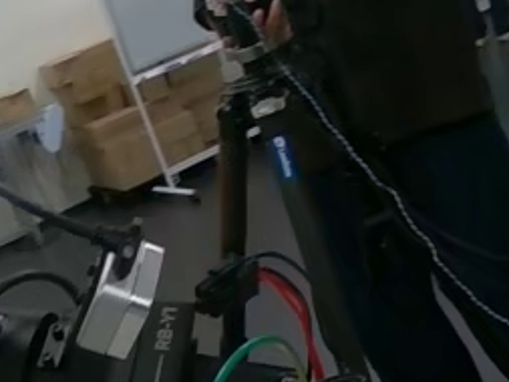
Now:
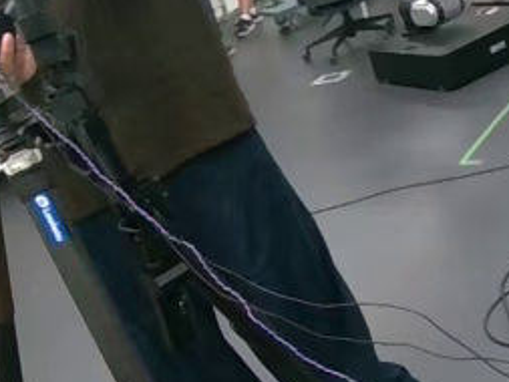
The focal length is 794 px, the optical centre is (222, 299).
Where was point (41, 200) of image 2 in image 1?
[278, 141]
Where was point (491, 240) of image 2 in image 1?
out of view
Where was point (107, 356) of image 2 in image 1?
[312, 280]
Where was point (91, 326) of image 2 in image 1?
[303, 253]
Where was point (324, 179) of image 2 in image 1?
out of view
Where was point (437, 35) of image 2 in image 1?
out of view
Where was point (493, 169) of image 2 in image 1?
out of view
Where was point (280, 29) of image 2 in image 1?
out of view
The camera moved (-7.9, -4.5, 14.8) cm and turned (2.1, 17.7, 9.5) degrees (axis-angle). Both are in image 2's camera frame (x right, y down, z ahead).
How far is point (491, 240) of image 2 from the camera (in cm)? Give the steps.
In image 1: out of view, so can't triangulate
Depth by eye ≈ 239.8 cm
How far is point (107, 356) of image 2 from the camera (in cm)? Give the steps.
In image 1: (312, 280)
Lens distortion: small
Without the rotation = (312, 280) rotated by (-2.1, -17.7, -9.5) degrees = (63, 315)
Shift in x = 63 − 107 = -44 px
Pixels from centre = 63 − 222 = -159 px
Depth = (focal length × move right − pixels from centre × move ahead) / shift = (794 × (-7.9) − (-159) × 14.8) / (-44) = (-6272.6 − (-2353.2)) / (-44) = -3919.4 / (-44) = 89.1 cm
